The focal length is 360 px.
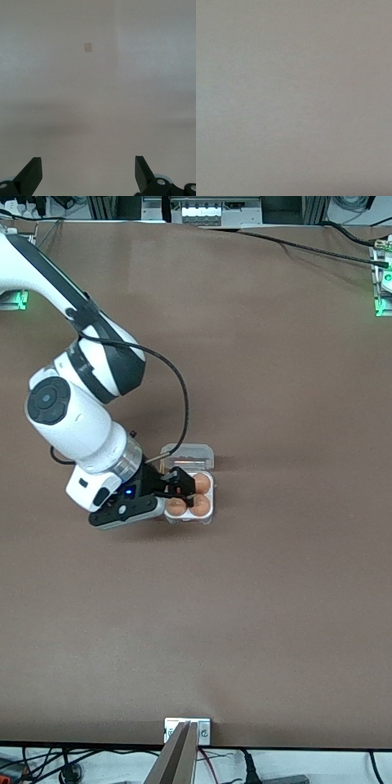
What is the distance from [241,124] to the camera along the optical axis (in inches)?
13.17

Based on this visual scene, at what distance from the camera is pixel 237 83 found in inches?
13.59

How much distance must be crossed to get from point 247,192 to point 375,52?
0.163 metres

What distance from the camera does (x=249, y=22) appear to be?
0.350 m

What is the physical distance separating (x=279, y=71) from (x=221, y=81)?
0.066 metres

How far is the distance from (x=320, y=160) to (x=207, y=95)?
0.138 m

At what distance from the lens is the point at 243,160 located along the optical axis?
326 mm

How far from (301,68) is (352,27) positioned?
5.4 cm

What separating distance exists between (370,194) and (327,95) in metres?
0.087

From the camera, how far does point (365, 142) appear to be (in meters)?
0.267

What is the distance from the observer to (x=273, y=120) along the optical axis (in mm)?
316

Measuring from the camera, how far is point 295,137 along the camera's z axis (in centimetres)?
30.1

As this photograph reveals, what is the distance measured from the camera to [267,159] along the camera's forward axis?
0.313 meters

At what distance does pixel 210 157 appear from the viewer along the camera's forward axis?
0.348 metres

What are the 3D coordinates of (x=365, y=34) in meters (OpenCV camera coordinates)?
(0.056, -0.050, 0.284)

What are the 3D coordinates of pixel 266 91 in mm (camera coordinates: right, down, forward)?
(-23, -5, 326)

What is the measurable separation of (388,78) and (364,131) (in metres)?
0.045

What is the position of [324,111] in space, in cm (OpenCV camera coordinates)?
(2.5, 1.1, 29.1)
